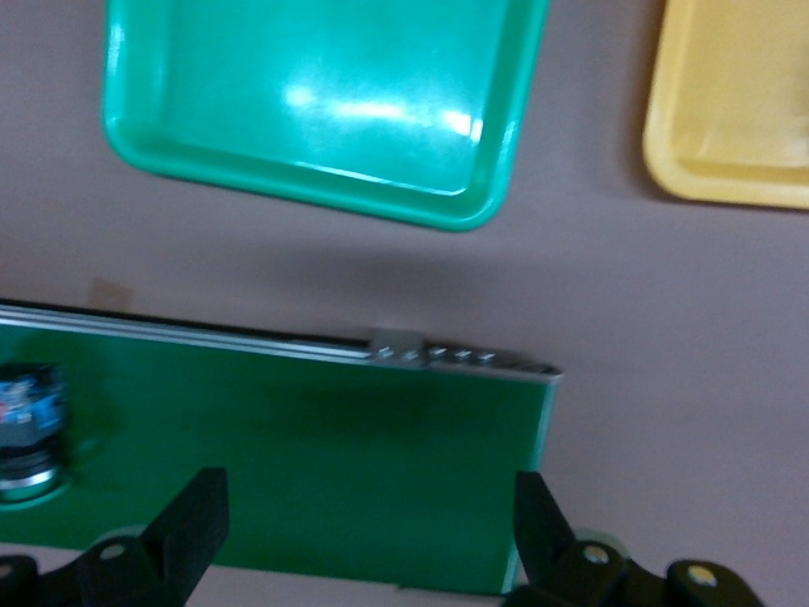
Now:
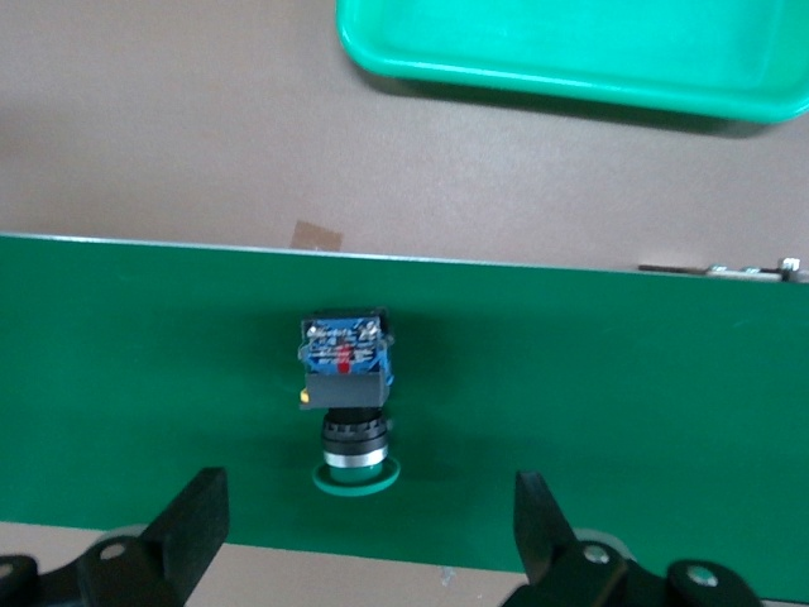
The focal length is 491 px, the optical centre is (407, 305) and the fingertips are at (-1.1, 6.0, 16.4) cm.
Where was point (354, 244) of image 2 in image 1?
[142, 297]
